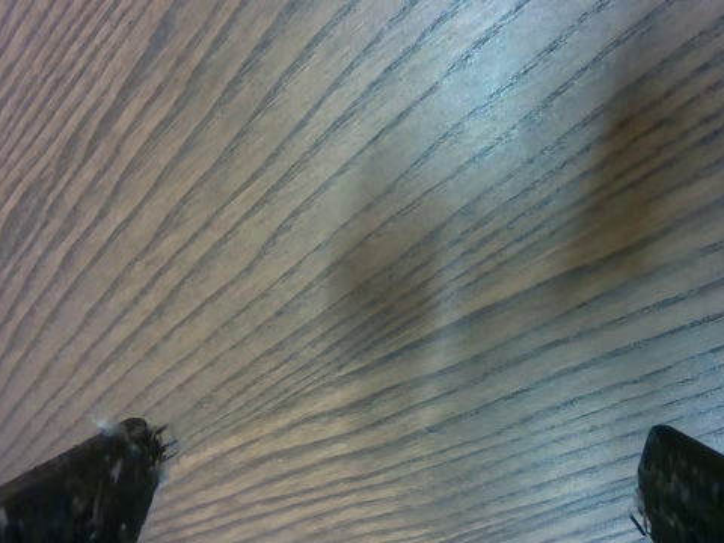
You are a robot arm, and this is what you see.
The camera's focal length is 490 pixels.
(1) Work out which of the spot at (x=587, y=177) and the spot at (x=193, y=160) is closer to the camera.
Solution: the spot at (x=587, y=177)
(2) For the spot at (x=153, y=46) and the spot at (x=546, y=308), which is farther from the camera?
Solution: Looks like the spot at (x=153, y=46).
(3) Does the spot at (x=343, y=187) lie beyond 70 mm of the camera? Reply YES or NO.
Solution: YES
